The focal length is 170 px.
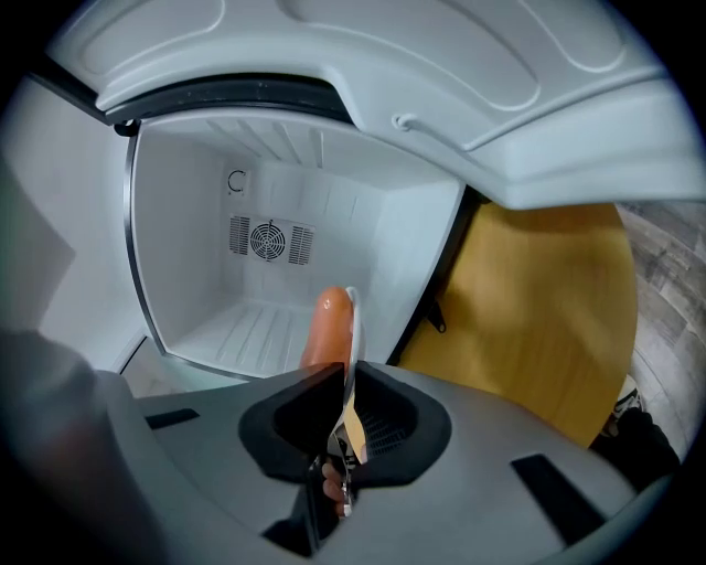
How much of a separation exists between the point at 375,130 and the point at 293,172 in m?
0.308

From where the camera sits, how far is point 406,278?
243mm

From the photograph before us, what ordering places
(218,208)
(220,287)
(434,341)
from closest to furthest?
(434,341)
(218,208)
(220,287)

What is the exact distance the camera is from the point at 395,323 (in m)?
0.257

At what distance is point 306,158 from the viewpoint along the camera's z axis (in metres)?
0.232

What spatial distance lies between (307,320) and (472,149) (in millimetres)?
423

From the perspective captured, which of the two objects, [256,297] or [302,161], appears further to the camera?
[256,297]

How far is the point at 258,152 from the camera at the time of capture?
0.226m

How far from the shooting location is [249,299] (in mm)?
400

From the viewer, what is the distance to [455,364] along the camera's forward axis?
0.187 m

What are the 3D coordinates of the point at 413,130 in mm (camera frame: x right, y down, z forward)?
(30, -74, 63)

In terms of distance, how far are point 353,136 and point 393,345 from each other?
0.283m

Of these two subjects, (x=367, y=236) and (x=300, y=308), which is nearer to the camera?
(x=367, y=236)

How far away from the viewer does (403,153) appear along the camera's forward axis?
0.144 meters

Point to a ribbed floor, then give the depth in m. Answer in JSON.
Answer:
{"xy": [248, 332], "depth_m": 0.315}

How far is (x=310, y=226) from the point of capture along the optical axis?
0.353 meters

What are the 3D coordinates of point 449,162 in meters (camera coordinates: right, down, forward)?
(0.053, -0.065, 0.072)

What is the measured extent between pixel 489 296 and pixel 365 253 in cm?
27.9
